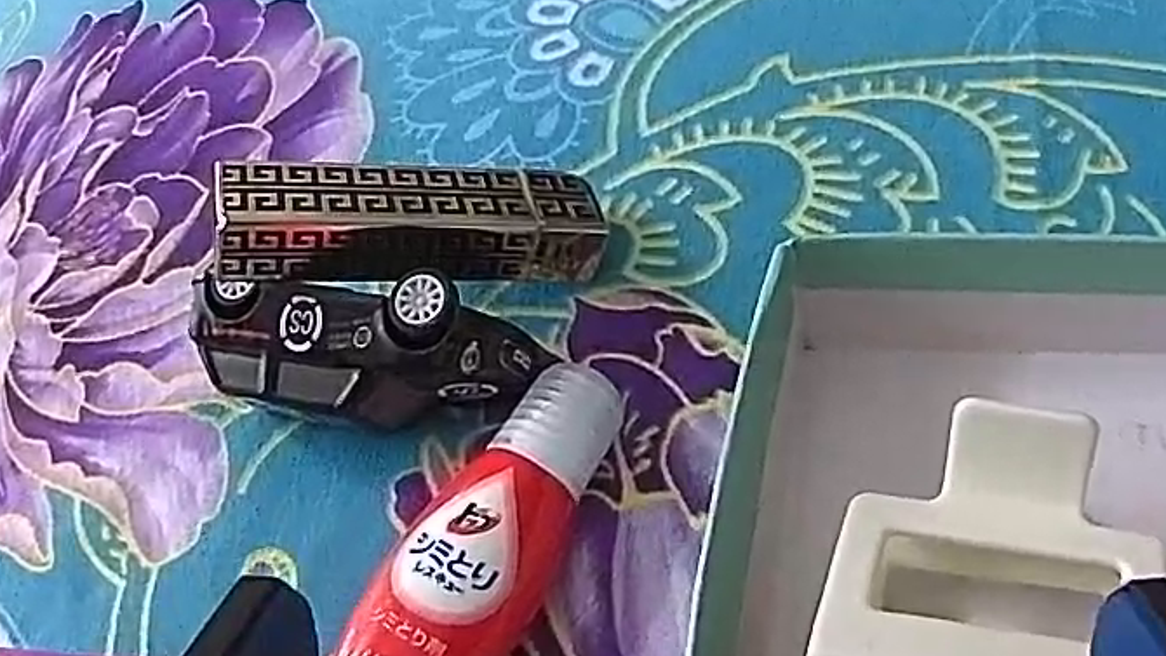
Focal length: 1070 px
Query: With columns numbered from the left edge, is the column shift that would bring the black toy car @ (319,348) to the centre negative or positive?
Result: positive
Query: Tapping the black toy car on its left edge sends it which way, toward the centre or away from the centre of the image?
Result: toward the centre
